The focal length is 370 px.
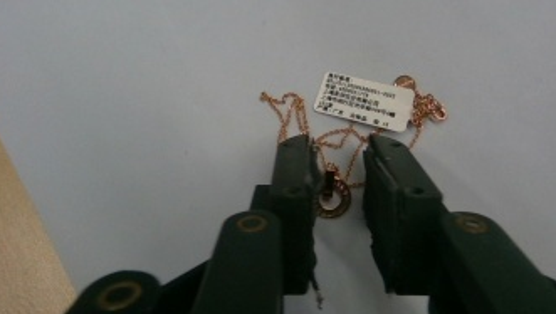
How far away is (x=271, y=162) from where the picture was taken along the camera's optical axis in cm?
11.7

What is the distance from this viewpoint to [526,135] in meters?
0.11

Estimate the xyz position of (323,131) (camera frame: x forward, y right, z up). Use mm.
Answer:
(118, 15, 8)

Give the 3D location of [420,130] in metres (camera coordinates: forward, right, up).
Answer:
(0.115, 0.047, 0.009)

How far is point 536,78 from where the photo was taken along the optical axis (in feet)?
0.38

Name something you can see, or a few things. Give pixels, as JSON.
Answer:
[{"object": "rose-gold necklace", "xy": [335, 141]}]

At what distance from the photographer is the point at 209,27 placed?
0.433 feet

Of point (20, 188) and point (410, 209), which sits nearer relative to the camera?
point (410, 209)

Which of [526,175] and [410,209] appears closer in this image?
[410,209]

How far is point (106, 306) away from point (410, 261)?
5.4 cm

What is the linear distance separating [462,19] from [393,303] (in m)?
0.10

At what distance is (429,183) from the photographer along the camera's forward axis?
74 millimetres

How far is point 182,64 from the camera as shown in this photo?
0.424 ft

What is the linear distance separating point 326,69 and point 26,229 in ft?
0.39

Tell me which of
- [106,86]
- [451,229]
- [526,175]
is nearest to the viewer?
[451,229]

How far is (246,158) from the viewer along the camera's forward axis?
4.67 inches

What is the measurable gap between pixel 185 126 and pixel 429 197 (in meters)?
0.08

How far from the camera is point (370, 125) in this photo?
115mm
